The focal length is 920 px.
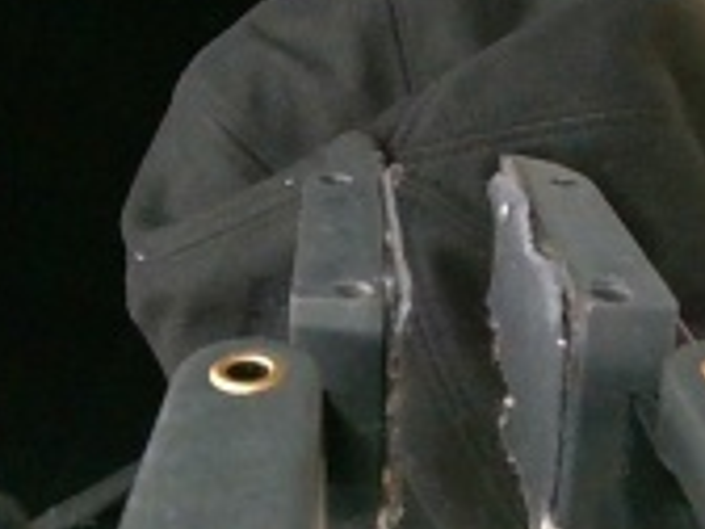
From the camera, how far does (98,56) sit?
1.281 metres

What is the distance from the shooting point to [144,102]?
52.67 inches

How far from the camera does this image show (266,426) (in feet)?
0.222

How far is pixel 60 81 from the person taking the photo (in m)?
1.255

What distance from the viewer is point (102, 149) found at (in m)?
1.314

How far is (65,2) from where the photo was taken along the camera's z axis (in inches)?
48.57

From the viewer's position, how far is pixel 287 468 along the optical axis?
63 mm
